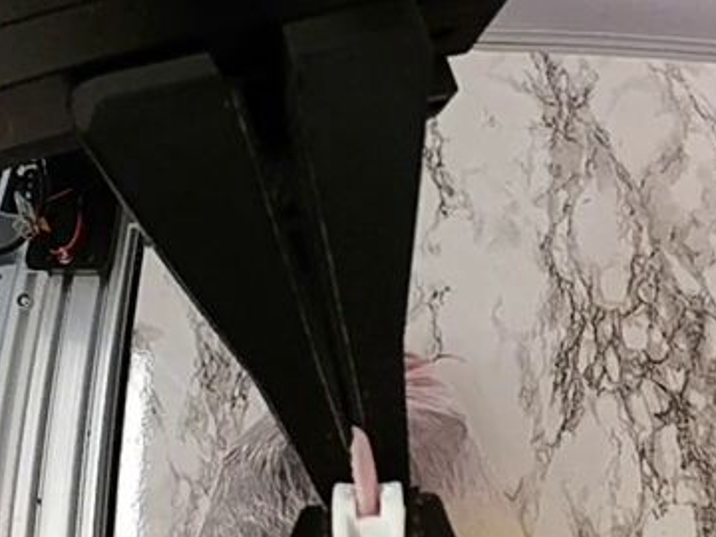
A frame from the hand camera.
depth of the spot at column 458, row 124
That's 57.4 cm.
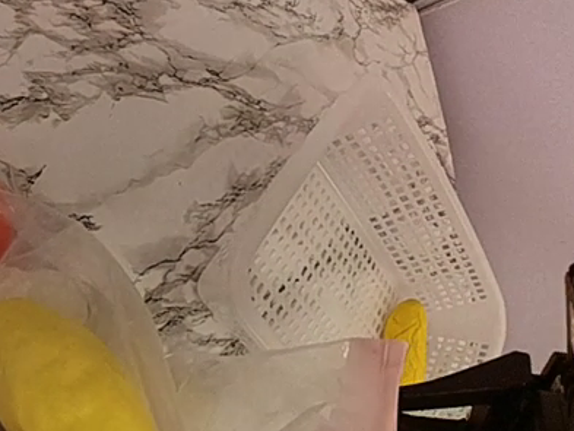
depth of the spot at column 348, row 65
That's 57.0 cm.
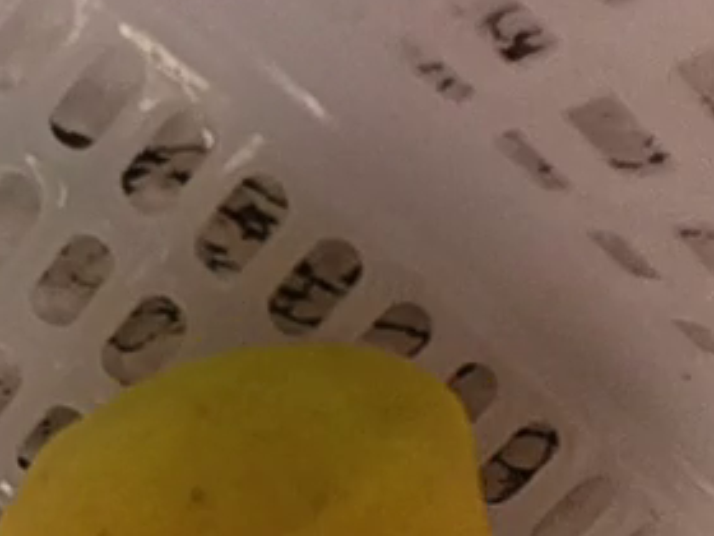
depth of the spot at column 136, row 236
That's 9.0 cm.
